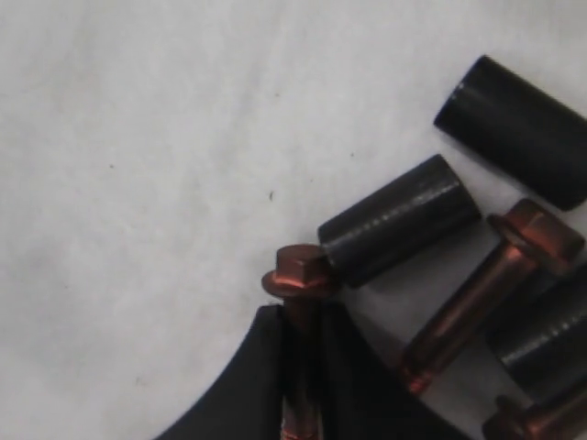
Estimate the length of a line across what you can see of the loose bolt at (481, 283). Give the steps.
Real span ≈ 4.2 cm
Endpoints: (410, 342), (559, 219)
Span in pixels = √((559 - 410)² + (342 - 219)²) = 193 px
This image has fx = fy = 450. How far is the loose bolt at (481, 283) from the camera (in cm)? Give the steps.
Distance from the camera = focal length · real span / span in pixels = 450 · 4.2 / 193 = 9.8 cm
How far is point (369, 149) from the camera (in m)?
0.111
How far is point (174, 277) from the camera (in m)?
0.129
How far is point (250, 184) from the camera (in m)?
0.120
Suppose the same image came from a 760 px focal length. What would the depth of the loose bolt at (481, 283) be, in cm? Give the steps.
Distance from the camera = focal length · real span / span in pixels = 760 · 4.2 / 193 = 16.5 cm
